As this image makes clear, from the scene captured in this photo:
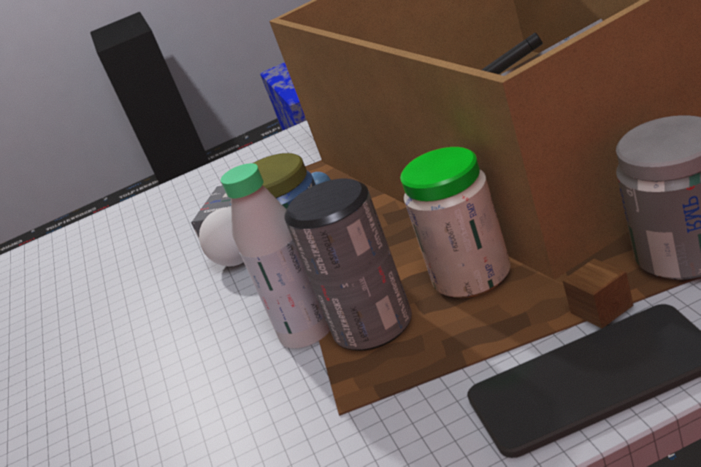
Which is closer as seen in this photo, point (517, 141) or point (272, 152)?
point (517, 141)

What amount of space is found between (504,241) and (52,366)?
1.407 ft

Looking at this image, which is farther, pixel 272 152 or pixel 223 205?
pixel 272 152

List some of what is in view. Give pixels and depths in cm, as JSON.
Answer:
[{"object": "block", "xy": [598, 292], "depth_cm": 66.3}, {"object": "jar", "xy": [455, 222], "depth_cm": 72.0}]

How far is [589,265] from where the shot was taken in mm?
691

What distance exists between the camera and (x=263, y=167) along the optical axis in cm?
85.5

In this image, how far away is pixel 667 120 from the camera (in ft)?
2.279

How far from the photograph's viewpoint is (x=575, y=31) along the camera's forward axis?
105.6 cm

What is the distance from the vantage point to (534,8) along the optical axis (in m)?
1.101

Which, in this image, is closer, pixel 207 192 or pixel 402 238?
pixel 402 238

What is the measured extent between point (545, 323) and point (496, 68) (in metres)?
0.296

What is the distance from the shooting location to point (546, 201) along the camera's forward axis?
0.717m

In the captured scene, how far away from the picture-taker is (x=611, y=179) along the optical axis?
0.742 meters

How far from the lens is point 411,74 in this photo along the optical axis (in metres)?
0.779

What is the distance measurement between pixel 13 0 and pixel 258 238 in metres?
2.895

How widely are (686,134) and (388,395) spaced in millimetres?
278

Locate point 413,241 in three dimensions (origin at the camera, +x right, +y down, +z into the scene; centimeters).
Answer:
(5.7, 0.7, 86.4)

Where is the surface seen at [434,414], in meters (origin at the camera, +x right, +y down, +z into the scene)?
(0.058, 0.124, 0.660)
